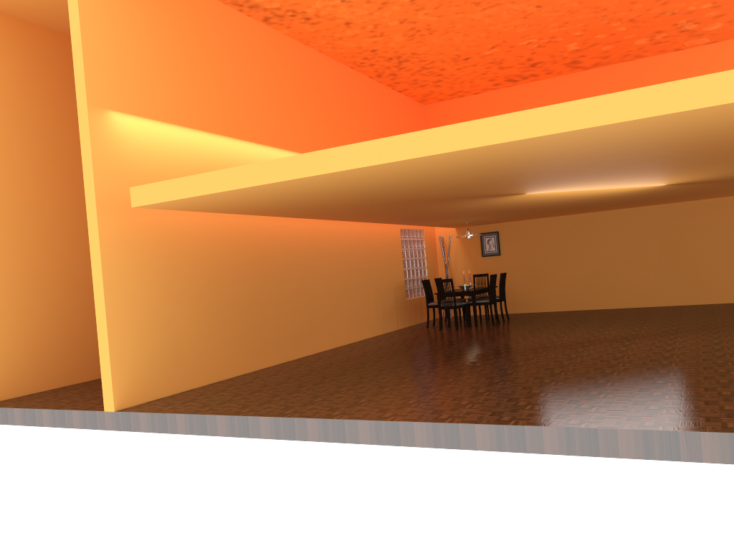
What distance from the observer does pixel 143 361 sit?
5811 millimetres

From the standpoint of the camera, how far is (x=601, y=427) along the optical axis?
12.0 ft

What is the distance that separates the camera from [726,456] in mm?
3360

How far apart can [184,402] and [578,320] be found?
6334 mm

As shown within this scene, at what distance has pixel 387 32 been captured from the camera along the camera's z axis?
855 cm

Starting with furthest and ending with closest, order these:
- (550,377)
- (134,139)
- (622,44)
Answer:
(622,44), (134,139), (550,377)

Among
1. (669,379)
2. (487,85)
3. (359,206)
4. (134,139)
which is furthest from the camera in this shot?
(487,85)

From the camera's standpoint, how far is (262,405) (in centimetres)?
518

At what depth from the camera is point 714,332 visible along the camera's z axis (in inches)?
280

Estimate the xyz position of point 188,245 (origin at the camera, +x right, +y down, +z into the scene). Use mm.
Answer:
(-1811, -301, 6438)

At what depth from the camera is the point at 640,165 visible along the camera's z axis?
5429 mm

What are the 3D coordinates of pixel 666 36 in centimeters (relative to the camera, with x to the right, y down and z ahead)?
(458, -364, 972)

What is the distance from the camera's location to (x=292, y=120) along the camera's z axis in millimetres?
8318

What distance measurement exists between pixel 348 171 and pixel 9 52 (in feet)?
16.3

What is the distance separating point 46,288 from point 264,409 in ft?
12.1

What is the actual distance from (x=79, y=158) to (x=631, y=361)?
6.60m

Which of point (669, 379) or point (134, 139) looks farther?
point (134, 139)

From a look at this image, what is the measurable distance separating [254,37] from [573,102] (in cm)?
516

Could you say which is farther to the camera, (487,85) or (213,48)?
(487,85)

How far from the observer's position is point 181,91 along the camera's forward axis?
6.52 m

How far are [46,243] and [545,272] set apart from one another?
8.19m

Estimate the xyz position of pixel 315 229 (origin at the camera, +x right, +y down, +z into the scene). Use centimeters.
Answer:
(-70, -62, 862)

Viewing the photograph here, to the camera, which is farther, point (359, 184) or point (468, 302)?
point (468, 302)
